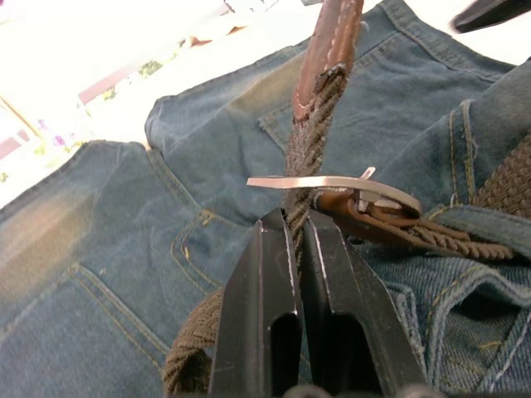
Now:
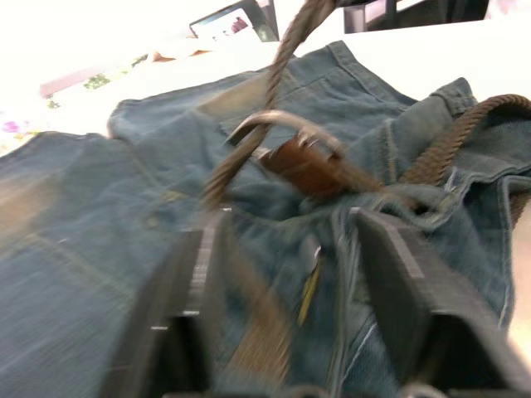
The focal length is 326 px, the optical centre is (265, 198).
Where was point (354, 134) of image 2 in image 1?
[419, 121]
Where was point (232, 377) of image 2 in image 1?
out of view
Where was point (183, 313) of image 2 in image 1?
on the gripper
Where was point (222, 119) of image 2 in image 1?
[260, 114]
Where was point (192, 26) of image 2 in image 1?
[226, 2]
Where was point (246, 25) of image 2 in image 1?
out of view
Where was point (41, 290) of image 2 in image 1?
[79, 335]
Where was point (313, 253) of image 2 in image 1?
hidden
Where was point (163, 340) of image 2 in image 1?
on the gripper
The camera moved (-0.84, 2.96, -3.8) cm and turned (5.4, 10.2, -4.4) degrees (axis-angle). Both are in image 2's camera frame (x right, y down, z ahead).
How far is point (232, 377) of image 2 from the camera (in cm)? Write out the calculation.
In image 1: out of view, so can't triangulate
Estimated depth: about 12.5 cm
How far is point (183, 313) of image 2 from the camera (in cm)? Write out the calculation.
In image 1: it moves with the camera, so can't triangulate
Estimated depth: about 6.1 cm
